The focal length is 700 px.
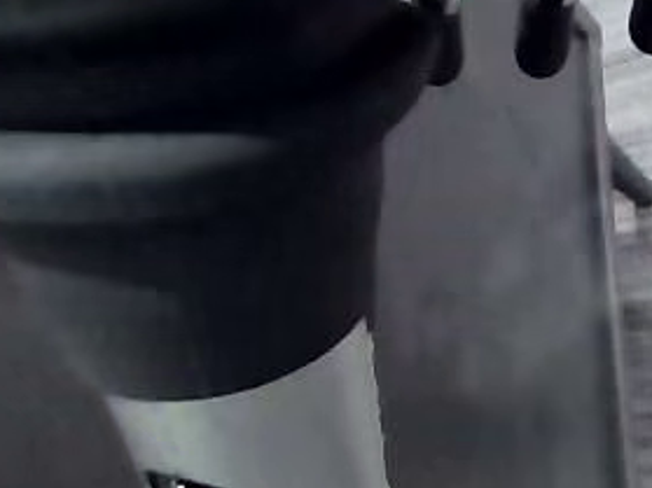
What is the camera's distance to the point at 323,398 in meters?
0.07

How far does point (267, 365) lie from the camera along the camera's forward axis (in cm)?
6.7

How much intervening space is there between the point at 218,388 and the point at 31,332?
10.4cm

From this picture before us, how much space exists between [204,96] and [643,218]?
658mm

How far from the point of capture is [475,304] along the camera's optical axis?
11.43 inches

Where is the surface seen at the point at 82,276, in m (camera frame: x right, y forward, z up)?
(-0.020, 0.062, -0.003)

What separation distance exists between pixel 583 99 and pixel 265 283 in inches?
14.89

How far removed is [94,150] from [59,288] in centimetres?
1.4

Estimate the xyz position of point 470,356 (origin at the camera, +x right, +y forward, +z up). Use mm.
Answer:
(59, 285, -46)

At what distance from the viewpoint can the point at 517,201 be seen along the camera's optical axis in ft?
1.07

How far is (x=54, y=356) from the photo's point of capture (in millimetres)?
161

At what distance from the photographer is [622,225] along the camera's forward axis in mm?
647

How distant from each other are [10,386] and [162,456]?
3.67 inches

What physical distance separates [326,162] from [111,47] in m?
0.02

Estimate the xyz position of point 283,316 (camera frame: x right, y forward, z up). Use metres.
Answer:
(-0.004, 0.065, -0.006)

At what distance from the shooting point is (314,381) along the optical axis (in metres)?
0.07

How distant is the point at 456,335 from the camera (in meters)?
0.28

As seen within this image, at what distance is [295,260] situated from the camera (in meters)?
0.06
